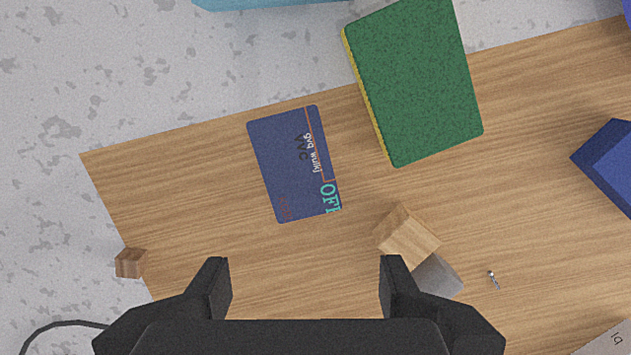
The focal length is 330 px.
The image puts the card near 295,164 at a depth of 9.7 inches.
The image puts the cube near 131,262 at a depth of 10.0 inches.
The image puts the bolt near 493,279 at a depth of 11.2 inches.
The image puts the charger near 437,277 at a depth of 9.8 inches.
